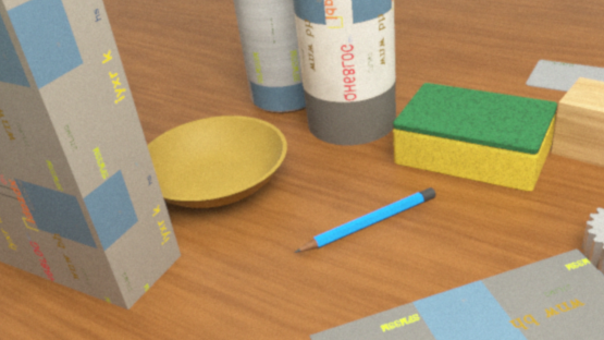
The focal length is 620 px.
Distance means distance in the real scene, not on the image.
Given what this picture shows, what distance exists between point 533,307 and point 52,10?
0.28 m

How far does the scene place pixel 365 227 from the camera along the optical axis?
418mm

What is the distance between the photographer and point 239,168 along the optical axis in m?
0.49

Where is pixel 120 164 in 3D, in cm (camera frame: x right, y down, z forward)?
(-10.1, -0.3, 35.4)

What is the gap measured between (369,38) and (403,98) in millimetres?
115

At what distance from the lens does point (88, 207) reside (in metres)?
0.34

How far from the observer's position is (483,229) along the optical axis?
407 millimetres

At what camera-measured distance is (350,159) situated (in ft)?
1.61

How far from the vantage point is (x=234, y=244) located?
1.388ft

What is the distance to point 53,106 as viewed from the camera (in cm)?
30.8

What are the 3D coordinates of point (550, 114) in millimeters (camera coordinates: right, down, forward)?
(179, -40, 444)

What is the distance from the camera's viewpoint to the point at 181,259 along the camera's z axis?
416mm
